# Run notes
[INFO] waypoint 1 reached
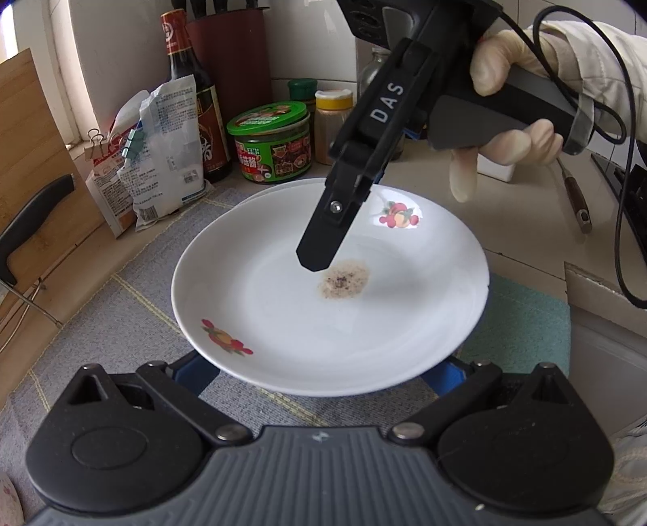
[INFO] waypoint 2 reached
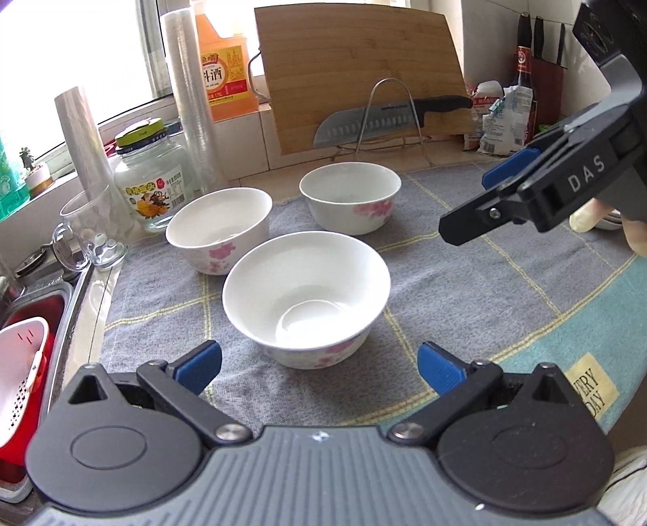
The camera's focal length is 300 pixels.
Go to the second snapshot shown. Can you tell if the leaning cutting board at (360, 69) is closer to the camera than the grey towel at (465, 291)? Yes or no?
no
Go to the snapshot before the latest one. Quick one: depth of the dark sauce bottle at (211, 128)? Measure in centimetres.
approximately 33.1 cm
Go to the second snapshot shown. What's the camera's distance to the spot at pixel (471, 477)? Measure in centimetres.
approximately 4.0 cm
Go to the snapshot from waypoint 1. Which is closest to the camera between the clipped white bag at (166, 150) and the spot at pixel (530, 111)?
the spot at pixel (530, 111)
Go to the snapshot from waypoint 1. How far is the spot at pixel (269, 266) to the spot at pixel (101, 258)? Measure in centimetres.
approximately 25.1 cm
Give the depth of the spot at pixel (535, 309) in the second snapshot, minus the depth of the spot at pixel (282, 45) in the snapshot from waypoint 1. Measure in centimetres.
-13.6 cm
